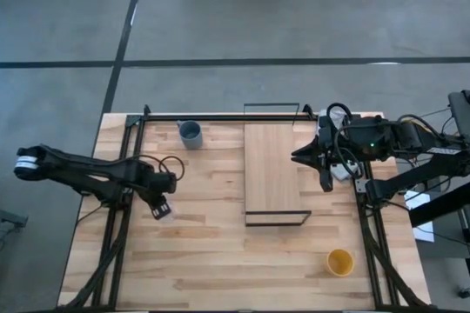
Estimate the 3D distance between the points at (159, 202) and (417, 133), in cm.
73.6
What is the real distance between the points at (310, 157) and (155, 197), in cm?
51.3
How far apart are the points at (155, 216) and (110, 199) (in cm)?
16.5
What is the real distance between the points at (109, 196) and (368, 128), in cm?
77.0
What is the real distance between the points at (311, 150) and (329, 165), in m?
0.07
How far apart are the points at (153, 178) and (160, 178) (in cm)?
2.0
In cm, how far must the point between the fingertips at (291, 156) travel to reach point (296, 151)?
1.8
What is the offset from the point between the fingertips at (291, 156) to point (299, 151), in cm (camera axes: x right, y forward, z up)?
1.9, -1.1, 1.1
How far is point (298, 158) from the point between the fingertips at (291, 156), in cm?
2.9
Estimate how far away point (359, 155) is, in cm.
60.5
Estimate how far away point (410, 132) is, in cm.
56.7
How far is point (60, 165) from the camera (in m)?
0.69
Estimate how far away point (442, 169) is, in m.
0.73
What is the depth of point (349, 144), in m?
0.61
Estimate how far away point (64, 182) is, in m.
0.79
